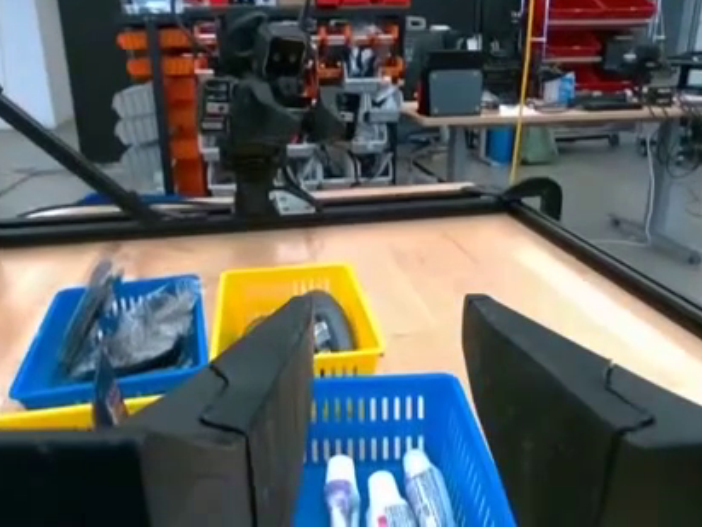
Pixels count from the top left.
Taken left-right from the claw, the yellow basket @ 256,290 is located 8 centimeters to the left.
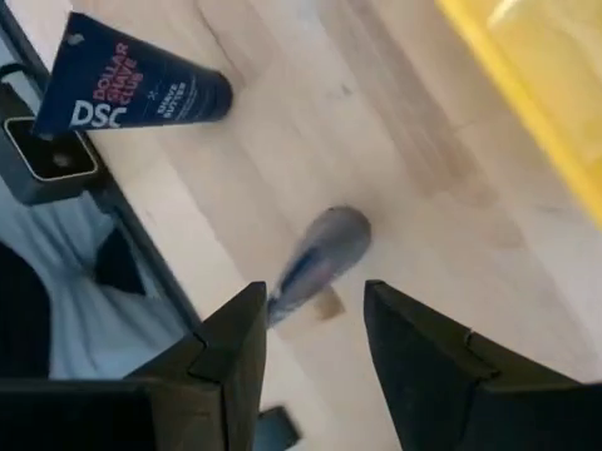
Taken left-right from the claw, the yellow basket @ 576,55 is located 11 centimeters to the right.
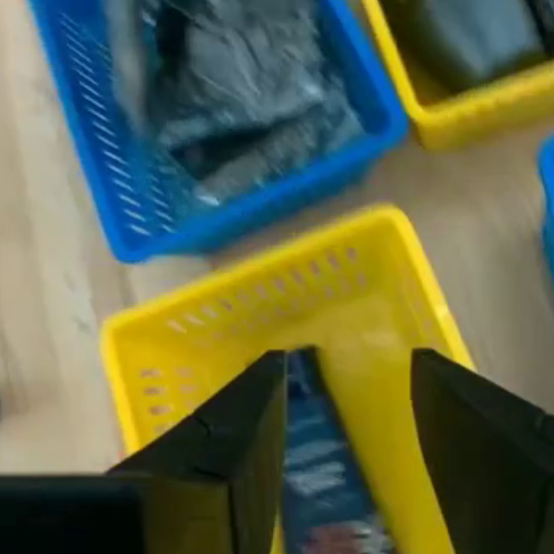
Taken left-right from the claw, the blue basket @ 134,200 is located 8 centimeters to the left.
